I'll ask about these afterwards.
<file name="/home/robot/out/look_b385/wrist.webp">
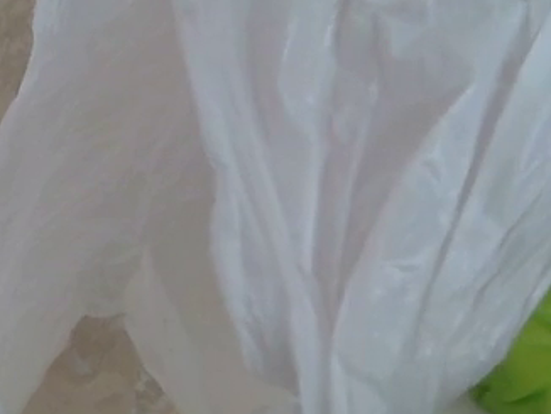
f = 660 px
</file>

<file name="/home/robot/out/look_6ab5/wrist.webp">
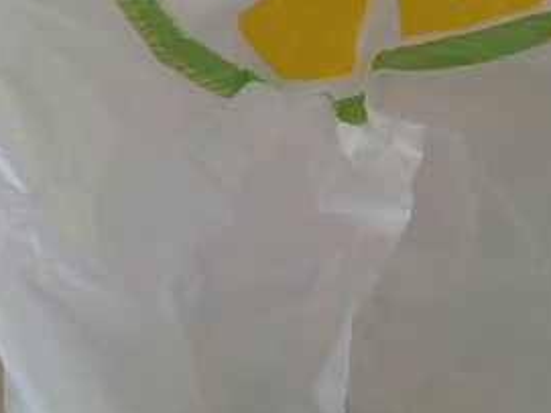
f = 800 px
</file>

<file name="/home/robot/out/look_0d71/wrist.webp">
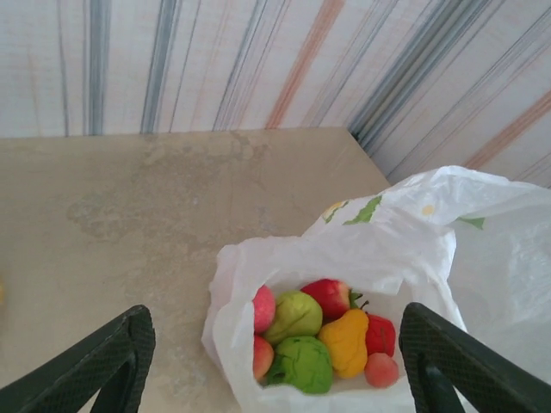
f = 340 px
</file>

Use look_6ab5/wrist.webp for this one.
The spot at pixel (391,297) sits 302 mm from the camera.
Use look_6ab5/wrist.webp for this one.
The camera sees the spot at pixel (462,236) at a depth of 287 mm.
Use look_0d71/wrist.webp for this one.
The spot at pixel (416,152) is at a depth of 803 mm.
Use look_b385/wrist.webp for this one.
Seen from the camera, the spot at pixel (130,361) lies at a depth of 259 mm.
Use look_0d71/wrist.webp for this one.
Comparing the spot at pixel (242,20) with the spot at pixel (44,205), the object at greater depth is the spot at pixel (242,20).
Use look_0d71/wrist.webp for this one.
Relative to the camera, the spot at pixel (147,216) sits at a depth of 481 mm.
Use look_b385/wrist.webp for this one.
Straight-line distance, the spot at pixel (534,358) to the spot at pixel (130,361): 145 mm.
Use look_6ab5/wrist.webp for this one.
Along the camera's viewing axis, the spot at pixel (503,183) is 274 mm out.
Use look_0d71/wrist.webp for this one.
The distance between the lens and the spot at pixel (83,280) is 394 mm.
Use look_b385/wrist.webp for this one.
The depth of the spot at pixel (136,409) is 252 mm.
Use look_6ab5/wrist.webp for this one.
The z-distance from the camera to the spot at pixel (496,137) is 272 mm.
